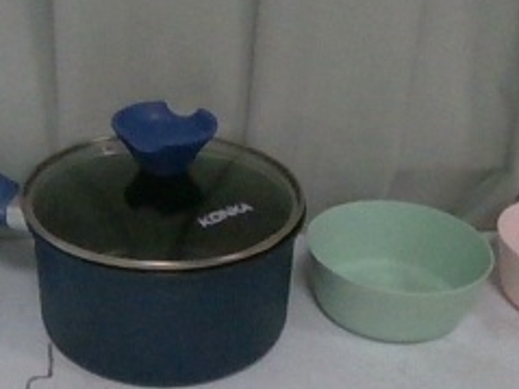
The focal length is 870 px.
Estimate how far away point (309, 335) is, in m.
0.554
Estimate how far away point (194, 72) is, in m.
0.557
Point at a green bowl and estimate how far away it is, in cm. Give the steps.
Pixel: (398, 268)
Endpoints: (311, 271), (489, 271)
Span in the image = 489 − 311 = 178 px
Real span ≈ 11.2 cm
Distance from the camera = focal length × real span ÷ span in the image = 870 × 11.2 ÷ 178 = 54.7 cm
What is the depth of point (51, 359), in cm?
53.6
